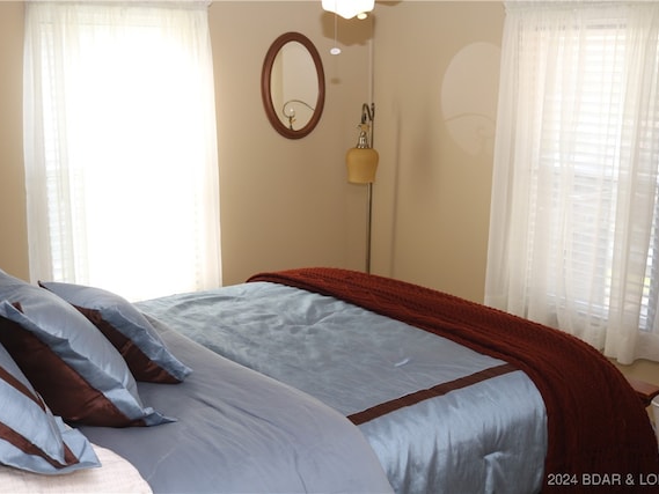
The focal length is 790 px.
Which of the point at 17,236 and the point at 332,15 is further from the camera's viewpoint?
the point at 332,15

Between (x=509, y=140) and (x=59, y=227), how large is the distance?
7.83 ft

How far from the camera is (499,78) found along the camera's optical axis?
4.29 m

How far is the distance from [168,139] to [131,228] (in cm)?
52

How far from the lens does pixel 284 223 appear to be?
499cm

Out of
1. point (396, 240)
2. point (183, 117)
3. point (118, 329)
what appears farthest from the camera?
point (396, 240)

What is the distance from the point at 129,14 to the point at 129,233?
1.13 meters

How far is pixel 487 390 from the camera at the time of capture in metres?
2.38

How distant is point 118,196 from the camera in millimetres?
4199

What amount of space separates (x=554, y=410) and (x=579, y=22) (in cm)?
216

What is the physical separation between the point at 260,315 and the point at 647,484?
1.50m

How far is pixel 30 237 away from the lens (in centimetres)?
401

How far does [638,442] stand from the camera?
8.52 ft

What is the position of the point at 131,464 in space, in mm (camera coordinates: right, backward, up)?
(-441, -1771, -485)

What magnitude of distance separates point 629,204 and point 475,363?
1558 millimetres

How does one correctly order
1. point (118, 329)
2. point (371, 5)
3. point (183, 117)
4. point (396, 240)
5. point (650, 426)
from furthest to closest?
point (396, 240) > point (183, 117) > point (371, 5) > point (650, 426) > point (118, 329)

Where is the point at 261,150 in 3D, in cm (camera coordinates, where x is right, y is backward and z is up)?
(-41, -478, 58)

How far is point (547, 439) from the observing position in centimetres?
241

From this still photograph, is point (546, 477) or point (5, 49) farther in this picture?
point (5, 49)

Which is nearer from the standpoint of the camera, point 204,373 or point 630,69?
point 204,373

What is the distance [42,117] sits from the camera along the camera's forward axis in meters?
3.92

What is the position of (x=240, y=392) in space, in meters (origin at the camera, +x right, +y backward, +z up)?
(-0.24, -2.18, -0.40)

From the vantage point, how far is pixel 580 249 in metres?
3.97
